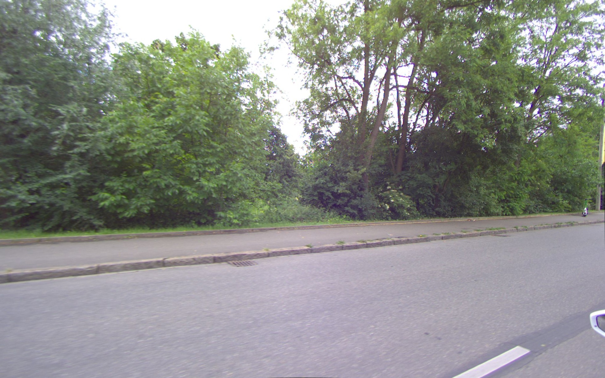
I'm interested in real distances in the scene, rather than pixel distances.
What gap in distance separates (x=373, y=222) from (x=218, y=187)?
5928mm

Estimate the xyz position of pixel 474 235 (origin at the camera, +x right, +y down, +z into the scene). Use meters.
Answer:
(6.00, 1.49, 10.96)

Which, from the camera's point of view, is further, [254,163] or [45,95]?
[254,163]

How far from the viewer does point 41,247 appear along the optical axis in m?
6.28

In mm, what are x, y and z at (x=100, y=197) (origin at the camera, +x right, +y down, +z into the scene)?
(-5607, 147, 8511)

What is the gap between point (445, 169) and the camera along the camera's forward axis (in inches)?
648

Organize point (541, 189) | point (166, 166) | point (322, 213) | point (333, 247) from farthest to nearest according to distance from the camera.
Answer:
1. point (541, 189)
2. point (322, 213)
3. point (166, 166)
4. point (333, 247)

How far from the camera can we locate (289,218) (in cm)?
1183

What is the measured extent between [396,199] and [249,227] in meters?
7.22

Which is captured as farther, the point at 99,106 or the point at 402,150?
the point at 402,150

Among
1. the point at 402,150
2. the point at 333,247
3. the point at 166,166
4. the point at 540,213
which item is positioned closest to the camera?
the point at 333,247

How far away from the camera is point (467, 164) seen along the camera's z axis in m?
16.7

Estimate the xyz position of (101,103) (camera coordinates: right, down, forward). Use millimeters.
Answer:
(-6504, -2696, 9933)

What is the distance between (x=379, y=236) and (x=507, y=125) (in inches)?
362

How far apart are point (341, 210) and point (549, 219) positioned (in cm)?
1130

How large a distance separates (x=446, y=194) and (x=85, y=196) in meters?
16.4

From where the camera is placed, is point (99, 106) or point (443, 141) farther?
point (443, 141)

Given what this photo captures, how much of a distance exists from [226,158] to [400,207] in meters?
8.16

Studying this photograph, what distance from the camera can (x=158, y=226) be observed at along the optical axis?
32.4 feet

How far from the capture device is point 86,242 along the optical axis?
22.6ft

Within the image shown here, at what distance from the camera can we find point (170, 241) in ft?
24.0

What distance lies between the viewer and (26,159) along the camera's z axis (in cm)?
857

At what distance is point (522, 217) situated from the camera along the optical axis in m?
16.1
